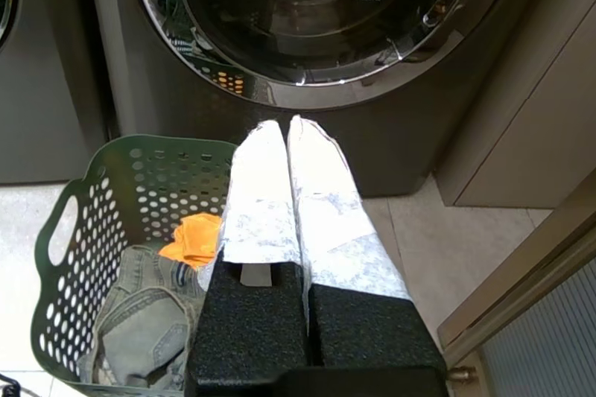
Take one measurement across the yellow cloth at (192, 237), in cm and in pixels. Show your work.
Actual span: about 9.1 cm
Edge pixels: (184, 262), (201, 213)
Apparent span = sqrt((201 - 184)^2 + (262 - 213)^2) = 52 px
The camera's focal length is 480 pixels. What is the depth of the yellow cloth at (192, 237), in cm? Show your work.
Depth = focal length * actual span / apparent span = 480 * 9.1 / 52 = 84.0 cm
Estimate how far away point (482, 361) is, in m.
0.785
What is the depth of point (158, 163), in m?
0.827
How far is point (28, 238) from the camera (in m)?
0.985
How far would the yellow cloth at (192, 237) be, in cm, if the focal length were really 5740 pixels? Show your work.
Depth = focal length * actual span / apparent span = 5740 * 9.1 / 52 = 1004.5 cm
